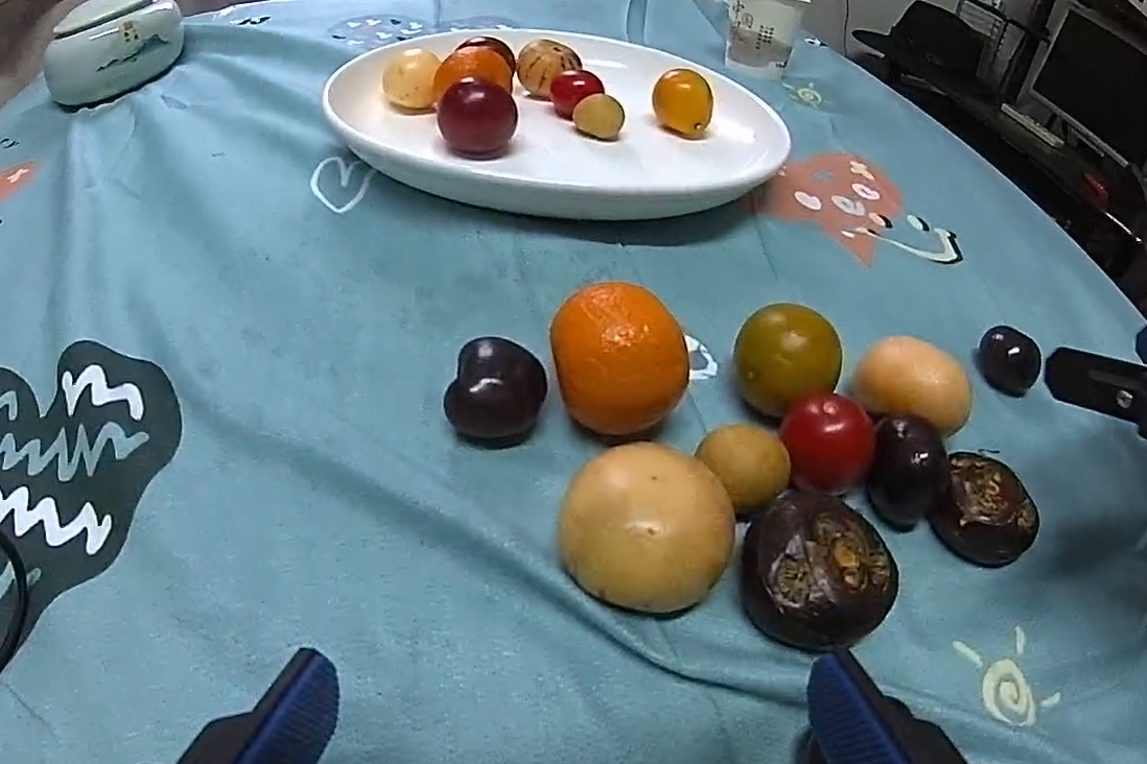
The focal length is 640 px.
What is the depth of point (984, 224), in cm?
34.2
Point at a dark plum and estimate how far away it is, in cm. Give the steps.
Position in the image: (495, 391)
Edge pixels: (478, 445), (515, 344)
Apparent size = √((515 - 478)² + (445 - 344)²) = 108 px
True size ≈ 3.2 cm
Distance = focal length · true size / apparent size = 640 · 3.2 / 108 = 19.0 cm
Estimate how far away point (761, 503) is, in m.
0.180
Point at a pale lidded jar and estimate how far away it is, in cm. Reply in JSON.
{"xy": [114, 45], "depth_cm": 33.2}
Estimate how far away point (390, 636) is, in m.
0.154
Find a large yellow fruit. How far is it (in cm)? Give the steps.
Position in the image: (647, 527)
Edge pixels: (560, 506), (734, 550)
Apparent size = √((734 - 560)² + (550 - 506)²) = 179 px
True size ≈ 4.5 cm
Distance = focal length · true size / apparent size = 640 · 4.5 / 179 = 16.1 cm
